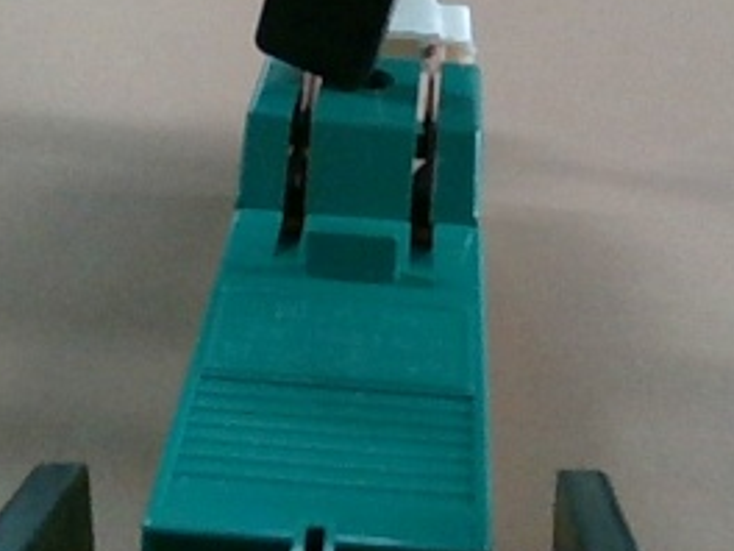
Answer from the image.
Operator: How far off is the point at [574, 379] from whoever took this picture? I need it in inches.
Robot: 8.0
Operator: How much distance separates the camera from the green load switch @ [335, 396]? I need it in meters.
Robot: 0.152
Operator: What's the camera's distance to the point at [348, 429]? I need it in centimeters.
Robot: 14.8
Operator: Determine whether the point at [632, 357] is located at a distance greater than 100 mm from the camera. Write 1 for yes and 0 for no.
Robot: 1
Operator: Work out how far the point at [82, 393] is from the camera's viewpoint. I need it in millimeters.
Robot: 193
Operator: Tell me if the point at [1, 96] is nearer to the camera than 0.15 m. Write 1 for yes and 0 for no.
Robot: 0
